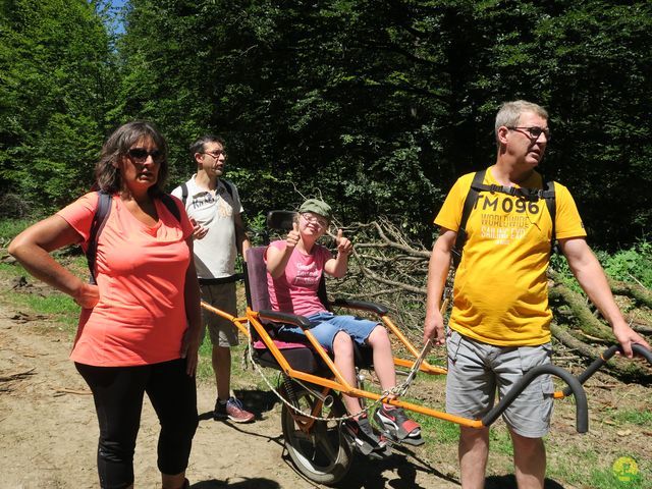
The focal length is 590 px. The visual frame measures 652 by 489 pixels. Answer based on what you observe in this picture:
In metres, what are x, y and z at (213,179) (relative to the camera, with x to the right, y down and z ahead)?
(-0.88, -0.51, 4.62)

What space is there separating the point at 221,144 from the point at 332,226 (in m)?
4.12

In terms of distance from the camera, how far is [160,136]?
108 inches

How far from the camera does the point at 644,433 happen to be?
4.37 metres

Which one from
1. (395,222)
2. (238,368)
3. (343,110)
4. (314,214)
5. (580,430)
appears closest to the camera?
(580,430)

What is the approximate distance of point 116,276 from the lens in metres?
2.52

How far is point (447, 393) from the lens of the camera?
9.81 ft

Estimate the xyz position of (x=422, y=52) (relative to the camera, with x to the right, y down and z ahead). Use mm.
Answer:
(1936, -3862, 11836)

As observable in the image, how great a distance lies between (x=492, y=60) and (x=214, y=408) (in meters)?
7.71

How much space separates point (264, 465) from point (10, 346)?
421 cm

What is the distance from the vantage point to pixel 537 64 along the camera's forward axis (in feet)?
30.8

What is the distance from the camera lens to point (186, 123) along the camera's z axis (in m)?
14.7

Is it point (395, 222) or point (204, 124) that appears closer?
point (395, 222)

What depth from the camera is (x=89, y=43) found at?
602 inches

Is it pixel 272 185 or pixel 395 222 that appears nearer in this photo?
pixel 395 222

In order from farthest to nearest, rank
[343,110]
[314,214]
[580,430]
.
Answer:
1. [343,110]
2. [314,214]
3. [580,430]

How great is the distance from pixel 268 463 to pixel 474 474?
160 centimetres

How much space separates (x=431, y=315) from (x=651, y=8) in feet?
27.9

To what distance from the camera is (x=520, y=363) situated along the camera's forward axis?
2705 mm

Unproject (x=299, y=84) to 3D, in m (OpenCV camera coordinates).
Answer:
(-0.56, -3.34, 12.26)

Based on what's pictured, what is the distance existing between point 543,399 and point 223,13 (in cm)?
1063

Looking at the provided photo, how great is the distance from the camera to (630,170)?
42.3 feet
